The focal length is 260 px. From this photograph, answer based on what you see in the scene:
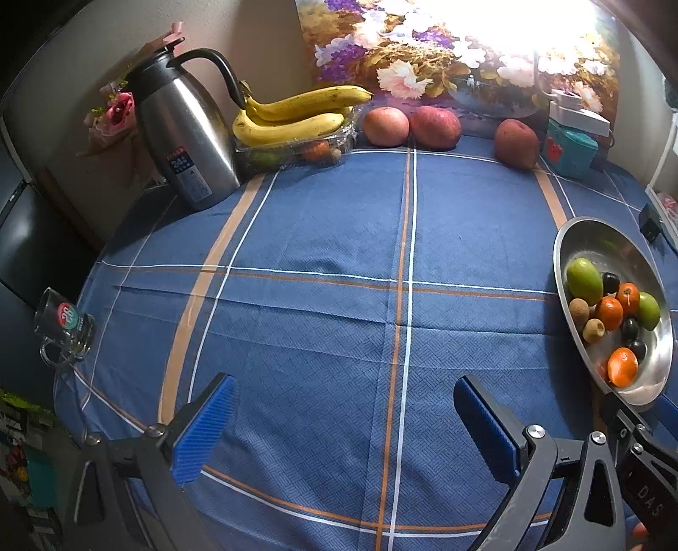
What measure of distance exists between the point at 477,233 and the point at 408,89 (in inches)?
11.13

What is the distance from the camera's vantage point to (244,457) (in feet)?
0.592

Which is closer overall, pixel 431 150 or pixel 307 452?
pixel 307 452

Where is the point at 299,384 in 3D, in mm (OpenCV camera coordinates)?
(-37, 73, 208)

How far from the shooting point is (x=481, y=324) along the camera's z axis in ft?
0.677

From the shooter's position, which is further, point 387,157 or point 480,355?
point 387,157

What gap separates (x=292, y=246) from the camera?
282mm

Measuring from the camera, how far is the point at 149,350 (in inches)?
9.81

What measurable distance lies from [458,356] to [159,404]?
1.003ft

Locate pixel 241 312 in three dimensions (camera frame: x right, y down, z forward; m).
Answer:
(-0.104, 0.015, 0.252)

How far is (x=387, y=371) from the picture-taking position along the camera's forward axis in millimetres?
202

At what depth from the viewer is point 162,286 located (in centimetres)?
29.4

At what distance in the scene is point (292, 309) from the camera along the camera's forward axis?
0.244 m

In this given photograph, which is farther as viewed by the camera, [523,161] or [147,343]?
[523,161]

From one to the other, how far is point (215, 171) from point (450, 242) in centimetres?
33.8

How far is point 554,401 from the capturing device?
0.517ft

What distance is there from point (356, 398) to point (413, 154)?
0.335m

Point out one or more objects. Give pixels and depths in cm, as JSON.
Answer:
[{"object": "kettle", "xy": [182, 136], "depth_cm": 25.5}]
